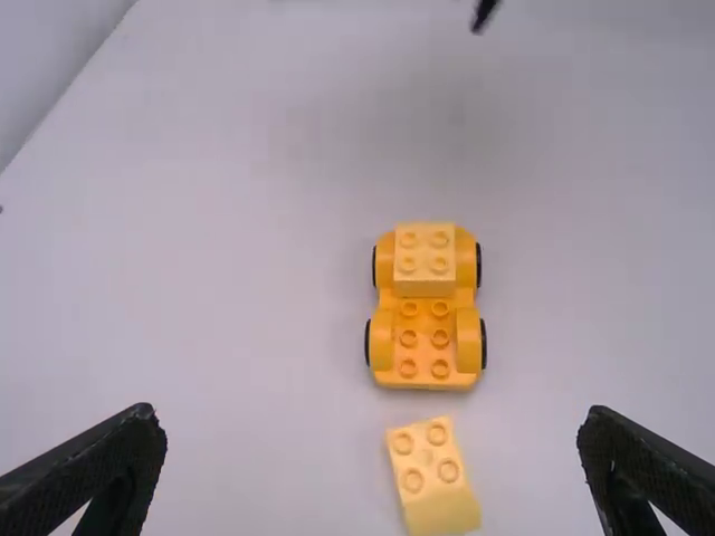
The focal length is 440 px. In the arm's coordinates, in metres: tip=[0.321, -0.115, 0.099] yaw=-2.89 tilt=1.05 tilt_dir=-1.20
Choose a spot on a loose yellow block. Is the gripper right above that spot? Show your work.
Loose yellow block: at (434, 475)
Going straight down, the gripper lands at: (427, 493)
Error right in the picture ≈ 0.003 m
Error up in the picture ≈ 0.007 m
Picture right, in the arm's axes = (cos(yaw), sin(yaw)) = (cos(-2.89), sin(-2.89)) = (-0.969, -0.249)
Picture up, in the arm's axes = (-sin(yaw), cos(yaw)) = (0.249, -0.969)
Move = error right × picture right + error up × picture up = 0.003 × (-0.969, -0.249) + 0.007 × (0.249, -0.969) = (-0.001, -0.008) m
New position = tip + move = (0.321, -0.115) + (-0.001, -0.008) = (0.320, -0.123) m
Distance to move = √((-0.001)² + (-0.008)²) = 0.008 m
Lined up (within 0.02 m)? 0.008 < 0.02, so yes
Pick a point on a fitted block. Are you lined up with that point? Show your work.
Fitted block: at (425, 259)
Going straight down, the gripper lands at: (427, 493)
Error right in the picture ≈ 0.010 m
Error up in the picture ≈ 0.107 m
Picture right, in the arm's axes = (cos(yaw), sin(yaw)) = (cos(-2.89), sin(-2.89)) = (-0.969, -0.249)
Picture up, in the arm's axes = (-sin(yaw), cos(yaw)) = (0.249, -0.969)
Move = error right × picture right + error up × picture up = 0.010 × (-0.969, -0.249) + 0.107 × (0.249, -0.969) = (0.017, -0.106) m
New position = tip + move = (0.321, -0.115) + (0.017, -0.106) = (0.338, -0.221) m
Distance to move = √(0.017² + (-0.106)²) = 0.107 m
Lined up (within 0.02 m)? 0.107 ≥ 0.02, so no
